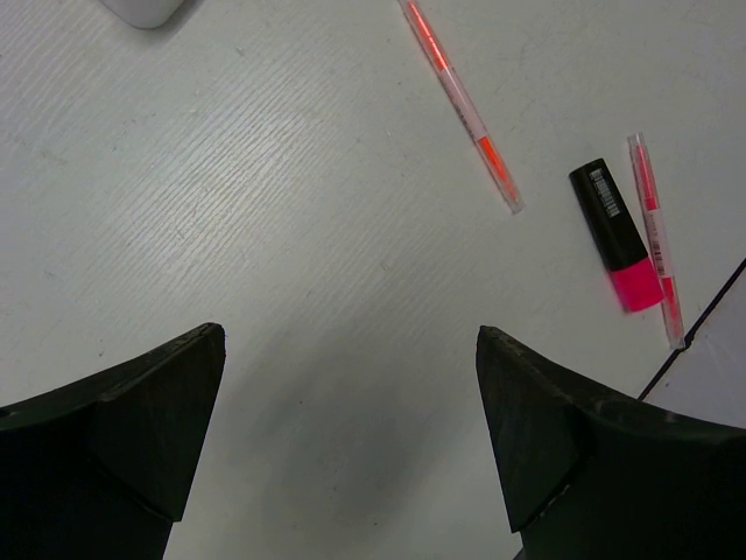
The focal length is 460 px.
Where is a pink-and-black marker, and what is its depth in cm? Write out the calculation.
Position in the image: (614, 232)
Endpoints: (583, 166), (648, 308)
Apparent size = √((648 - 583)² + (308 - 166)²) = 156 px
Real size ≈ 10.6 cm
Depth = focal length · real size / apparent size = 460 · 10.6 / 156 = 31.3 cm
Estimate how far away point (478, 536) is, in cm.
30.7
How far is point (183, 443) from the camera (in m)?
0.118
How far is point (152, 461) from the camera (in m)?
0.101
